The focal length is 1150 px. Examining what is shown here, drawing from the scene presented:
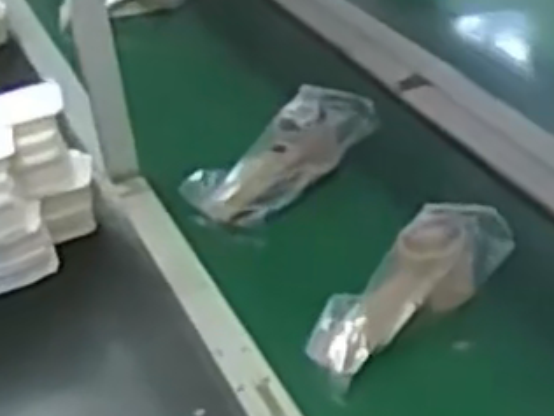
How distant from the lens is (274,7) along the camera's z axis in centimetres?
159.5

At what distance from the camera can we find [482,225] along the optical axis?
91.0cm

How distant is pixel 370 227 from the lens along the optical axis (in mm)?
1050

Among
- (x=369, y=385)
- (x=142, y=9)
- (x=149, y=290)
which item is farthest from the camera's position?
(x=142, y=9)

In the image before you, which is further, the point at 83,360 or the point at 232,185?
the point at 232,185

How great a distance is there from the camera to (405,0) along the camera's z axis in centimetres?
234.7

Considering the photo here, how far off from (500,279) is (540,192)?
0.390ft

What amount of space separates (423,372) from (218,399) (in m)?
0.158

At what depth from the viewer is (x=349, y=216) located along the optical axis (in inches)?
41.78

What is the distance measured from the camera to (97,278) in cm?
104.1

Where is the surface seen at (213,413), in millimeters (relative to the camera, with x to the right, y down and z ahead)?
(-45, 148, 841)

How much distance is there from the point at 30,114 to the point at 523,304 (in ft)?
1.510

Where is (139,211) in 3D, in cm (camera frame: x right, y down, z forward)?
(-13.1, 0.4, 112.9)

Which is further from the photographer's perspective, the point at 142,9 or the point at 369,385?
the point at 142,9

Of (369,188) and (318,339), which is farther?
(369,188)

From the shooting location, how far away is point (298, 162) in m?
1.111

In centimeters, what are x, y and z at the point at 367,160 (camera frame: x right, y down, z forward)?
(8.8, -4.6, 110.9)

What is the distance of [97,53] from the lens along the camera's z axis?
44.16 inches

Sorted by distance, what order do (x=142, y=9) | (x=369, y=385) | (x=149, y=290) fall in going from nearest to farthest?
(x=369, y=385), (x=149, y=290), (x=142, y=9)

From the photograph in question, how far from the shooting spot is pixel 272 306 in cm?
97.2

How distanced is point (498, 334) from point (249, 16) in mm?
787

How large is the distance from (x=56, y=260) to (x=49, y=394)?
174 millimetres

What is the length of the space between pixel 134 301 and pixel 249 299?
0.329 ft
